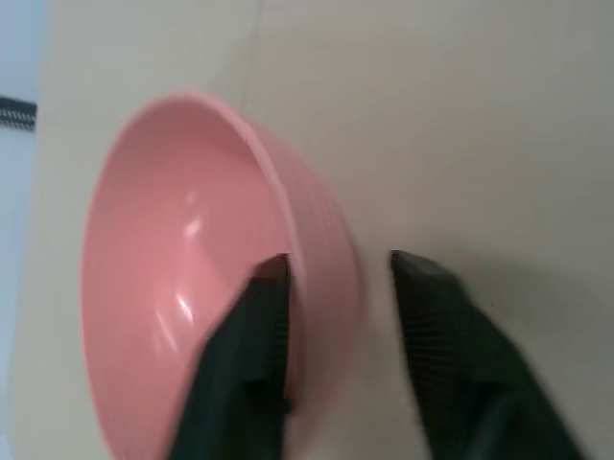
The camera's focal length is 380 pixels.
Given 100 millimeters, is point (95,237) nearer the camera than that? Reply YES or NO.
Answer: NO
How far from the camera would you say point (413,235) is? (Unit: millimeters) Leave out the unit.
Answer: 113
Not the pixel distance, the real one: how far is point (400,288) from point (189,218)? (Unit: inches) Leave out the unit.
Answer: 4.5
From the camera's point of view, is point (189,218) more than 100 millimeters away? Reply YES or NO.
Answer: YES
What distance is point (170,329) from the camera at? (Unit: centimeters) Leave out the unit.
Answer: 17.8
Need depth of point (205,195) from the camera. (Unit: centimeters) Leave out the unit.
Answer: 16.9
